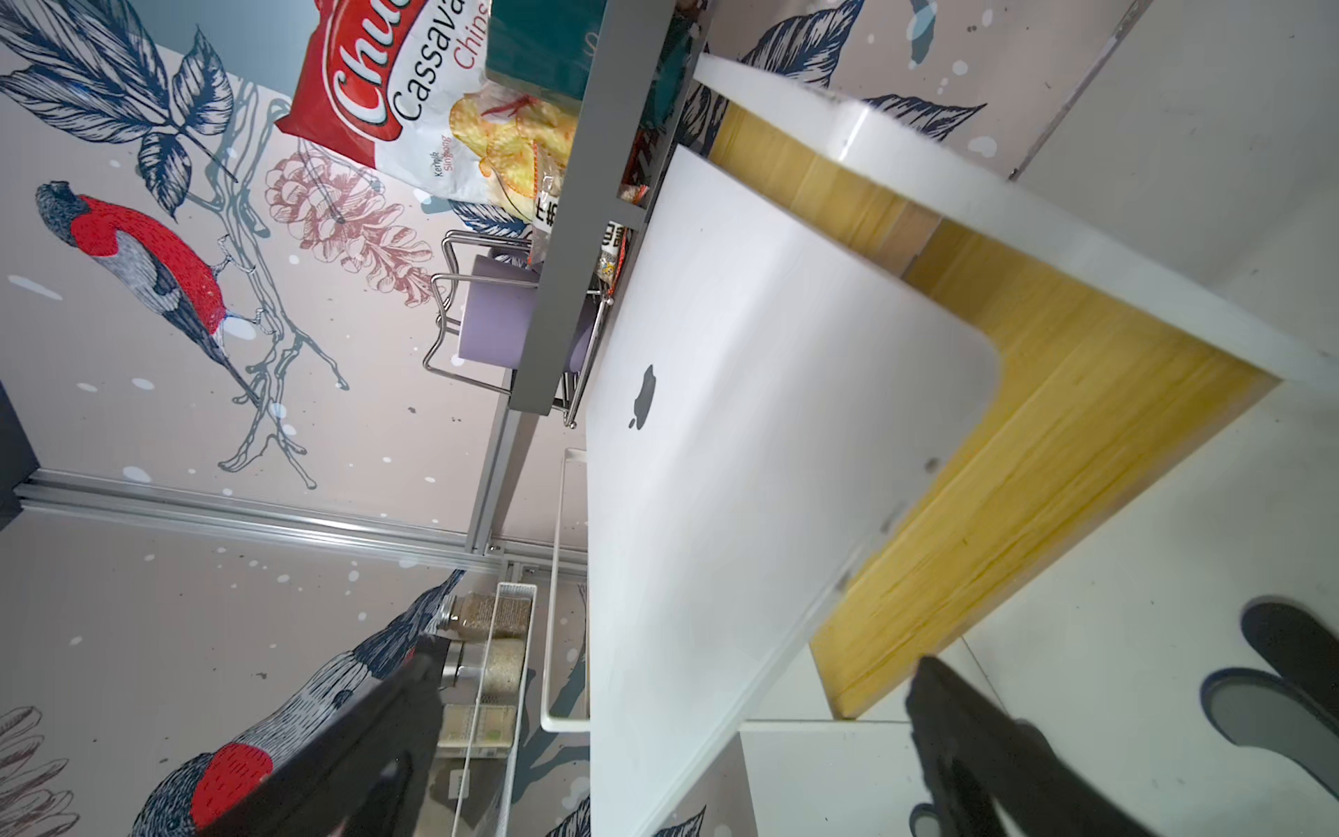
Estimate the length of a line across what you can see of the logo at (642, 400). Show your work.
Physical size ~ 3.2 cm
Endpoints: (636, 427), (652, 366)
Apparent size = sqrt((652 - 636)**2 + (427 - 366)**2) = 63 px
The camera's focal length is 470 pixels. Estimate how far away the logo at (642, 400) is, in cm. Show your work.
Distance = focal length * physical size / apparent size = 470 * 3.2 / 63 = 23.9 cm
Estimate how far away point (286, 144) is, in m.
0.428
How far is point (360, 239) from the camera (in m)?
0.482
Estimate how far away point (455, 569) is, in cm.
71.2
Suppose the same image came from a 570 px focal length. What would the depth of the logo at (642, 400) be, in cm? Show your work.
Distance = focal length * physical size / apparent size = 570 * 3.2 / 63 = 29.0 cm
